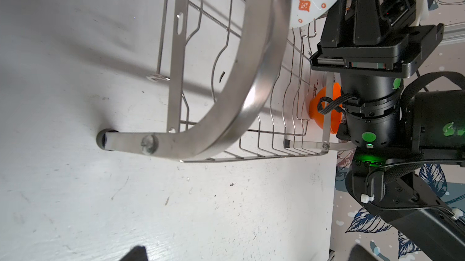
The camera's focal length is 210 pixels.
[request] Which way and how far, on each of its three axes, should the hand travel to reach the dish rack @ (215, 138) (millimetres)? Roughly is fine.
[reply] Go 11 millimetres left, 52 millimetres up and 7 millimetres forward.
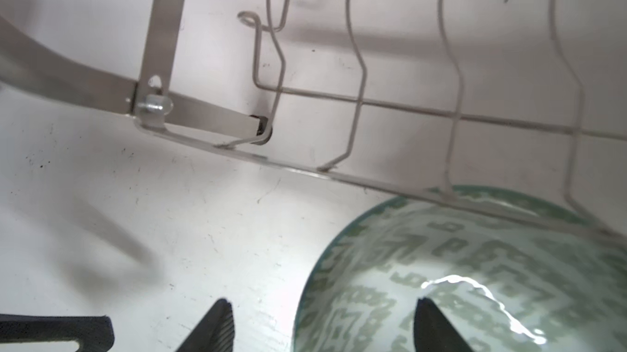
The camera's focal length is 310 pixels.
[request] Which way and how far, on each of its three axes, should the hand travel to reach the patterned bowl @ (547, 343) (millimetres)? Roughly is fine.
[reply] Go 94 millimetres right, 44 millimetres down and 17 millimetres forward.
